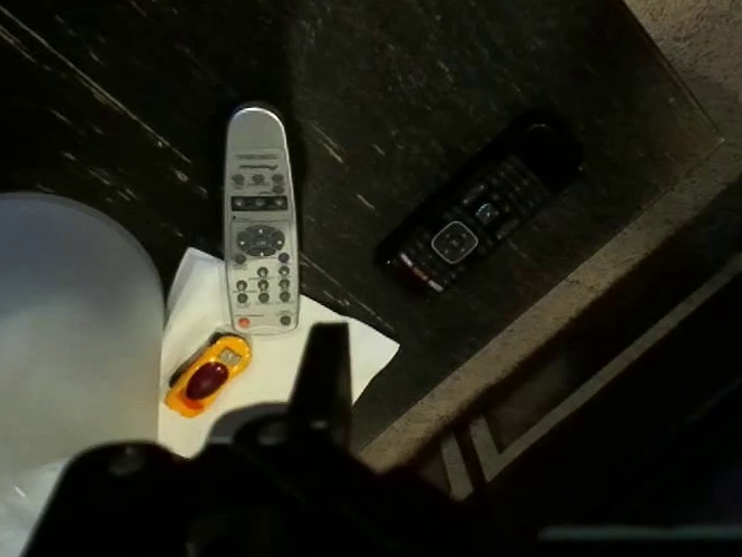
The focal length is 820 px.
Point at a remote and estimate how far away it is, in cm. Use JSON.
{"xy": [261, 216], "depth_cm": 51.6}
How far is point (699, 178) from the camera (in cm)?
103.9
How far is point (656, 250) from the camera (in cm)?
108.2
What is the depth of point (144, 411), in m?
0.423
